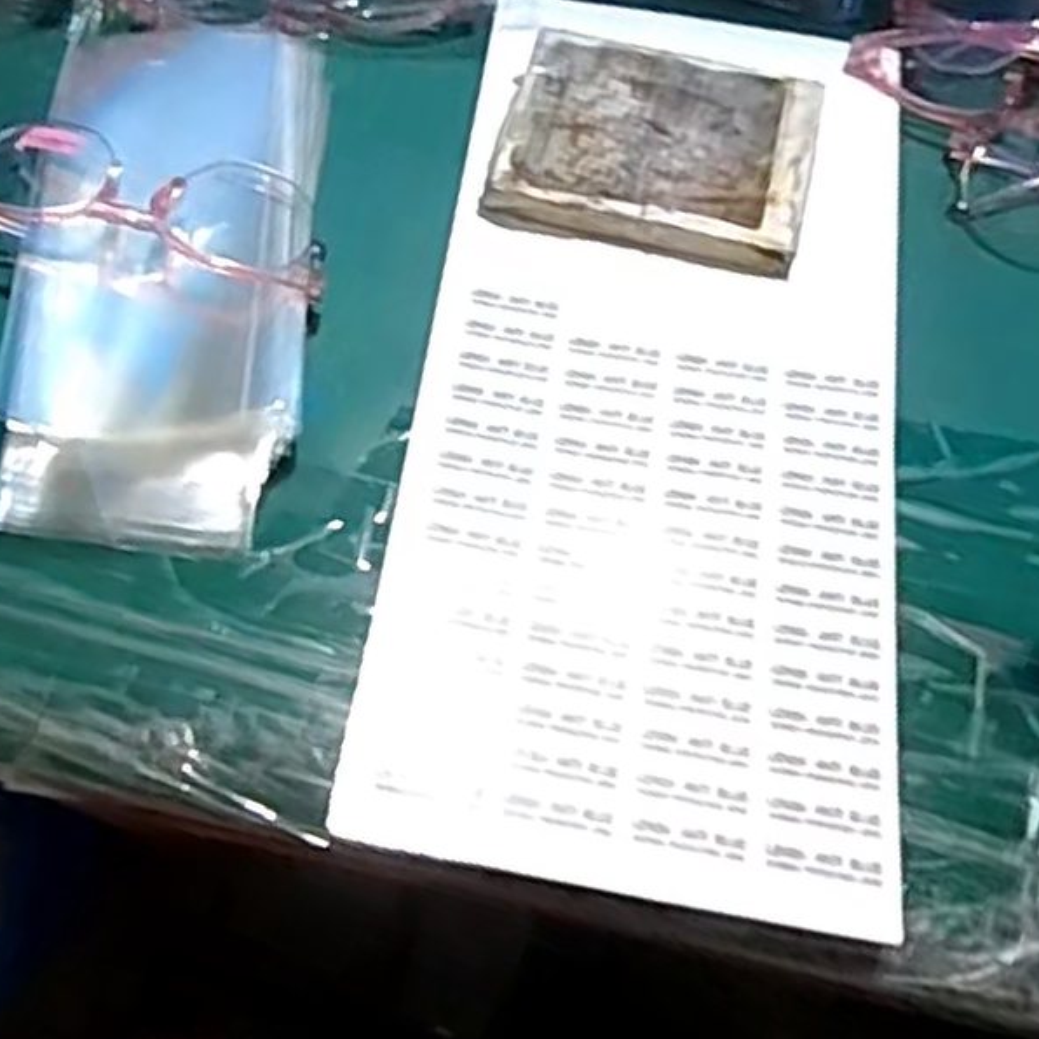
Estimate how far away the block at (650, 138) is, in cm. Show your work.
Opposite edges: (500, 125), (808, 188)
True span ≈ 10.5 cm
Apparent span = √((808 − 500)² + (188 − 125)²) = 314 px
Focal length ≈ 1230 px
Depth = focal length × true span ÷ apparent span = 1230 × 10.5 ÷ 314 = 41.1 cm
